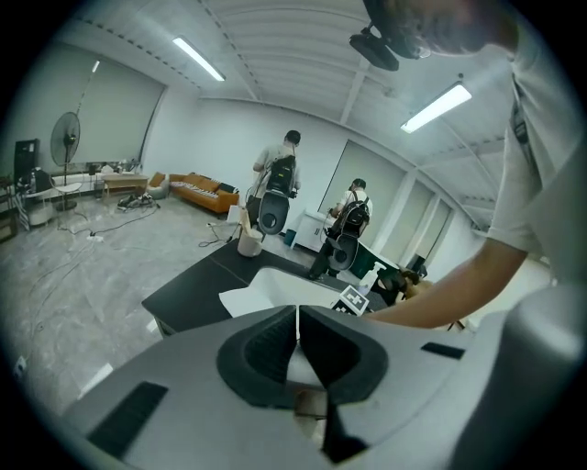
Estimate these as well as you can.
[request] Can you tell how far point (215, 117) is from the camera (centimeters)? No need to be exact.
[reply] 253 centimeters
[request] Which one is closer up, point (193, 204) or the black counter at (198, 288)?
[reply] The black counter at (198, 288)
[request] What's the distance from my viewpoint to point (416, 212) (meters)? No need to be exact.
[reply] 2.76 meters
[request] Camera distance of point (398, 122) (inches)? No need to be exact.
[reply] 63 inches
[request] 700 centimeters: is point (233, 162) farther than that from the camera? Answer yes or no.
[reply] No
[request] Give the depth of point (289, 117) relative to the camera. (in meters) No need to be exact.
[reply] 2.45 meters
